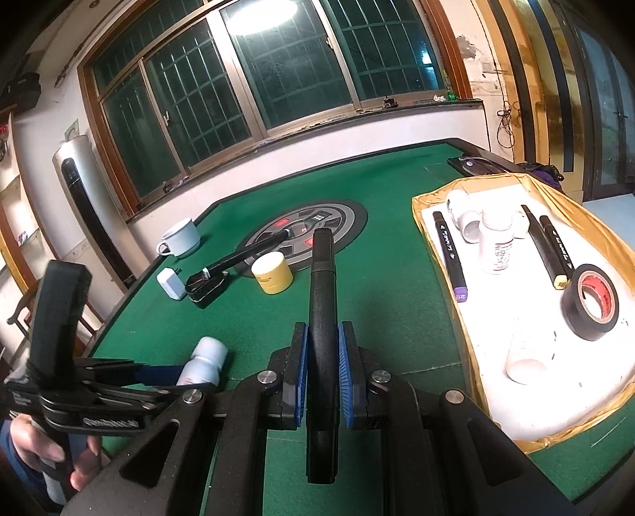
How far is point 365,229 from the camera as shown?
0.325 meters

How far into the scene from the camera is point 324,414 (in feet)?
0.295

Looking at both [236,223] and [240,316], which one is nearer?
[240,316]

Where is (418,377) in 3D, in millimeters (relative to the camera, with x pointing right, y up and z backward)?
(67, -74, -144)

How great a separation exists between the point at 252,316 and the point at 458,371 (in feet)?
0.672

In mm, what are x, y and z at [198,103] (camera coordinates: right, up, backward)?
(-844, 1159, -1266)

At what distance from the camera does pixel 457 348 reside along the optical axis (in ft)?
0.489

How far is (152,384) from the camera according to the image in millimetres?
164

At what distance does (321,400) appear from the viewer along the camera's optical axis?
0.306 ft

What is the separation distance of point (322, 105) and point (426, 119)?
62.6cm

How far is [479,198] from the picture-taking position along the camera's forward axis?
249 millimetres

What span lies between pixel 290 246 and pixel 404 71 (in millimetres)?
1517

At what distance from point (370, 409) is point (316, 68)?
163.2 centimetres

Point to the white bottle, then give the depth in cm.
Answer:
[204,363], 17.5 cm

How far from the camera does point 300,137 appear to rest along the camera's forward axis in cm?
123.1

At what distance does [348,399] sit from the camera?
71 millimetres

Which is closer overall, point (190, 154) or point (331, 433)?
point (331, 433)

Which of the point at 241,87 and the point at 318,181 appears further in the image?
the point at 241,87
